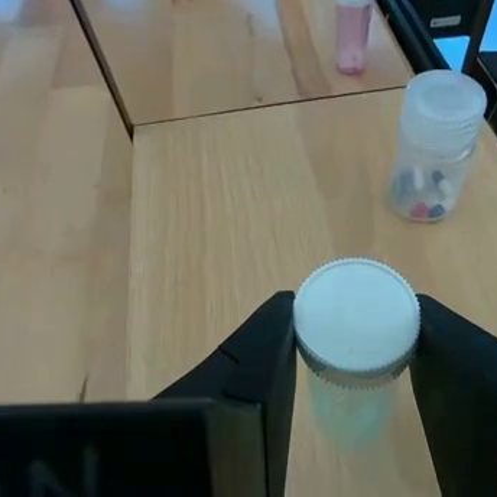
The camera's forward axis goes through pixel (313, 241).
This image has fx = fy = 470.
**Question:** Give the position of the pink bottle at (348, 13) in the camera frame (x right, y down, z forward), in meters.
**Answer:** (0.025, -0.163, 0.332)

